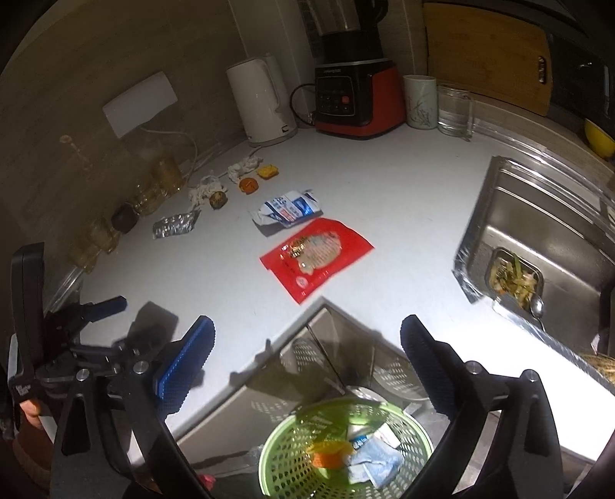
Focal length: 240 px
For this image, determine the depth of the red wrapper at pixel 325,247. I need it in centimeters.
The camera sees the red wrapper at pixel 325,247 at a depth of 29.8 cm.
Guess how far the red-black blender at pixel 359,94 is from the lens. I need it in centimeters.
The red-black blender at pixel 359,94 lies at roughly 42.2 cm from the camera.
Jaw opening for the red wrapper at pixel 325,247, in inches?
The width of the red wrapper at pixel 325,247 is 4.5 in.
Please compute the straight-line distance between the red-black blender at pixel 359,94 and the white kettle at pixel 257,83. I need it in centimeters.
The direct distance between the red-black blender at pixel 359,94 and the white kettle at pixel 257,83 works out to 25.3 cm.
